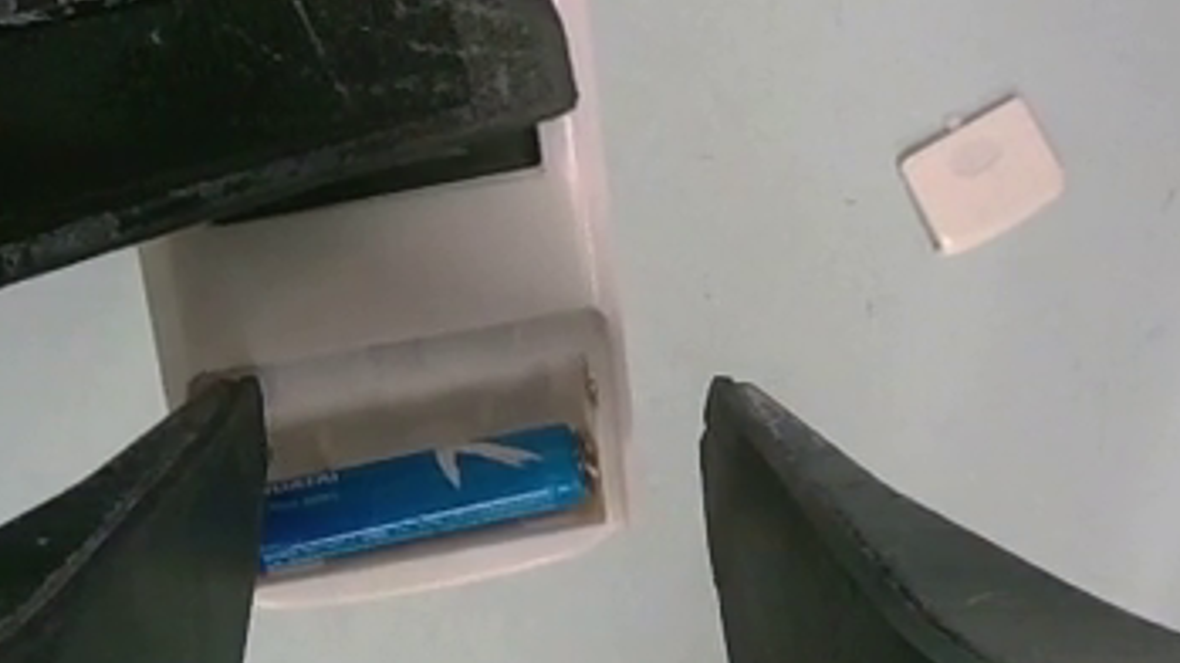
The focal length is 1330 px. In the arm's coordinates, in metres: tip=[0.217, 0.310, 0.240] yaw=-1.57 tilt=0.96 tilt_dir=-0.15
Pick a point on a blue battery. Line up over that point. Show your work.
Blue battery: pixel (532, 471)
Where the gripper would land: (472, 408)
Error right in the picture ≈ 0.007 m
Error up in the picture ≈ -0.007 m
Picture right, in the arm's axes = (cos(yaw), sin(yaw)) = (cos(-1.57), sin(-1.57)) = (0.001, -1.000)
Picture up, in the arm's axes = (-sin(yaw), cos(yaw)) = (1.000, 0.001)
Move = error right × picture right + error up × picture up = 0.007 × (0.001, -1.000) + (-0.007) × (1.000, 0.001) = (-0.007, -0.007) m
Target = tip + move = (0.217, 0.310) + (-0.007, -0.007) = (0.210, 0.303) m
Distance to move = √((-0.007)² + (-0.007)²) = 0.010 m
Lined up already (within 0.02 m)? 0.010 < 0.02, so yes
